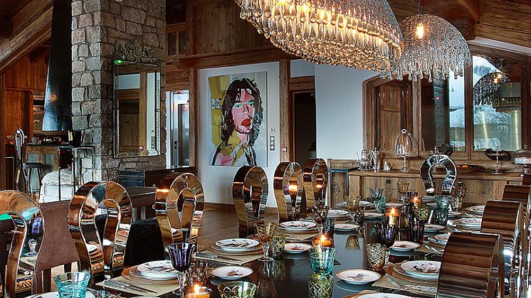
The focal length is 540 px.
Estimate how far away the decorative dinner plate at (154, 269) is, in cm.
205.1
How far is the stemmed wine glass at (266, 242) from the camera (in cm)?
245.1
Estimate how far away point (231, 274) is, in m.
2.01
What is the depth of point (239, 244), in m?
2.49
